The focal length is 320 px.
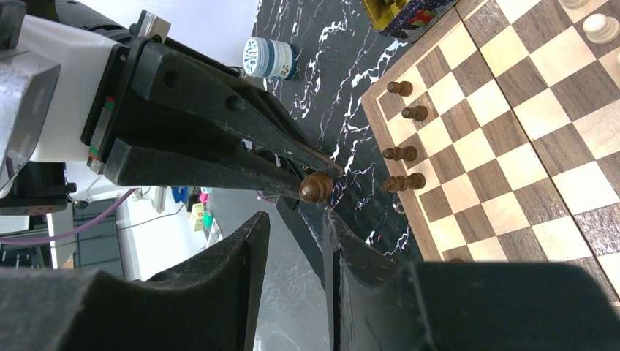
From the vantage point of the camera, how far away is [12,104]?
0.095m

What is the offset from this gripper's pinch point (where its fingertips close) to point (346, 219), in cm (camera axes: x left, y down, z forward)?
(-6.2, 4.2, 32.4)

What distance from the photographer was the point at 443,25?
0.980 feet

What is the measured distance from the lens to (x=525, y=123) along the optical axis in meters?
0.249

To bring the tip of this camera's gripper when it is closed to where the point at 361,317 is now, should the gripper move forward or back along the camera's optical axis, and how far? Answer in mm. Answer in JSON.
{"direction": "back", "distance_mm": 95}

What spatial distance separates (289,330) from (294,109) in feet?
1.445

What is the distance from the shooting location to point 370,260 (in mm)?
83

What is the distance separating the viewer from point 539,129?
0.791 ft

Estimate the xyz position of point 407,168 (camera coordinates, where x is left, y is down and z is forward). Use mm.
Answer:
(-106, -11, 347)

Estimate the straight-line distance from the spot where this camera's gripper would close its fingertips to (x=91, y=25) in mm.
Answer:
166

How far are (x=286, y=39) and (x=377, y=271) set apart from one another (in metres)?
0.571

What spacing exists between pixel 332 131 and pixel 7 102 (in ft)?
1.357

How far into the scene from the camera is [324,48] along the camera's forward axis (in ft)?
1.594

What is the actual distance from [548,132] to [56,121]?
1.002 feet

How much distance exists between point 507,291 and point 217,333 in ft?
0.203

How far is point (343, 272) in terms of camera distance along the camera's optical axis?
7.8 centimetres

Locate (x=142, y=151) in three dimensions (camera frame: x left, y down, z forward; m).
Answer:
(0.076, -0.013, 0.142)

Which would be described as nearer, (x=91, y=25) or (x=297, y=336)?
(x=91, y=25)

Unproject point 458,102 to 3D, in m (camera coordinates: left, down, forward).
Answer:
(-0.137, -0.070, 0.292)

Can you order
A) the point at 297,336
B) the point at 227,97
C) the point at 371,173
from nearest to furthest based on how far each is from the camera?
the point at 227,97 → the point at 371,173 → the point at 297,336

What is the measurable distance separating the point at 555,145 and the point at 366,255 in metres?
0.227

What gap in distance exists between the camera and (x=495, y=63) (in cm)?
26.3

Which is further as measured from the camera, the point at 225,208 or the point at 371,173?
the point at 225,208

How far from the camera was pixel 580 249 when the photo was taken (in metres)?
0.226

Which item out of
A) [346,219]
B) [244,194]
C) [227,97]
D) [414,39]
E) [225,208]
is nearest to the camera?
[227,97]

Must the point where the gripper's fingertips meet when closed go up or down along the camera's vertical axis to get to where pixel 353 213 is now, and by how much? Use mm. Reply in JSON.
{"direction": "down", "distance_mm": 32}

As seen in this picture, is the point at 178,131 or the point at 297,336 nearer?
the point at 178,131
